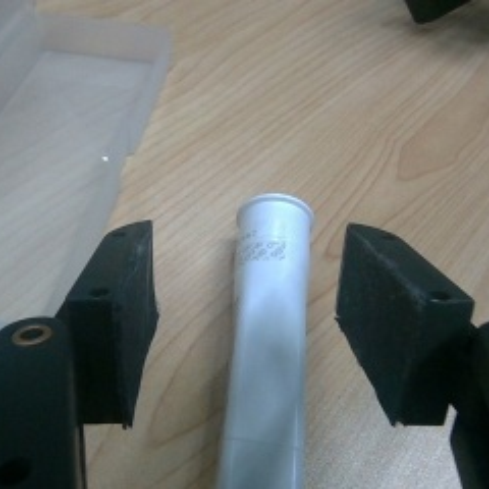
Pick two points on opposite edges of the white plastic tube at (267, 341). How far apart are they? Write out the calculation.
True size ~ 2.0 cm
Opposite edges: (232, 340), (303, 343)
Apparent size = sqrt((303 - 232)**2 + (343 - 340)**2) = 71 px
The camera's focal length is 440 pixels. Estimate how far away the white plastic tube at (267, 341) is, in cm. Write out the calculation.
Depth = focal length * true size / apparent size = 440 * 2.0 / 71 = 12.4 cm
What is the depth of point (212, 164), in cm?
19.1
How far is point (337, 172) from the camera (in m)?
0.193
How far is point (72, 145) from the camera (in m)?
0.193
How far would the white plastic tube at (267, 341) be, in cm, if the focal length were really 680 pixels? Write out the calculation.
Depth = focal length * true size / apparent size = 680 * 2.0 / 71 = 19.2 cm
